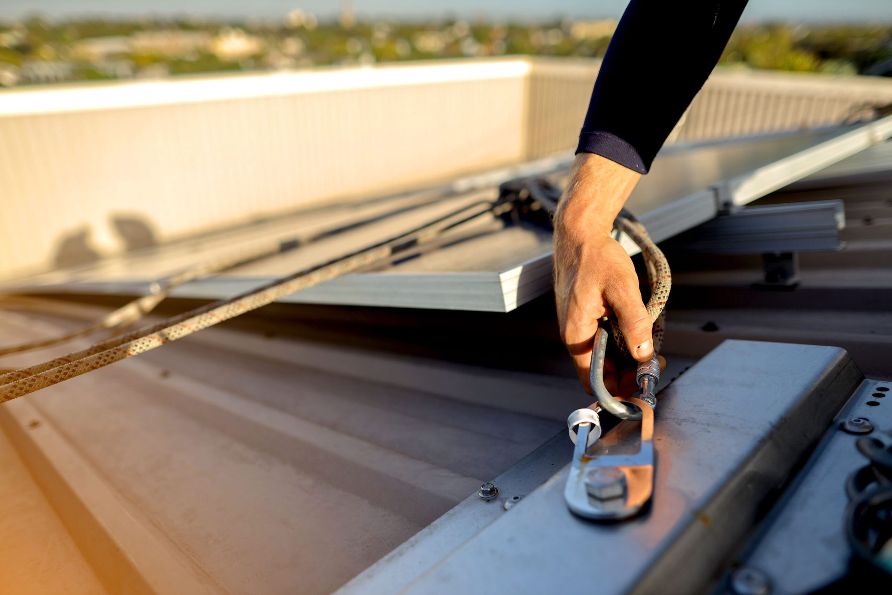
the metal anchor bracket width: 62 millimeters
camera range to the carabiner: 585 millimeters
lens-to-metal anchor bracket distance: 513 millimeters
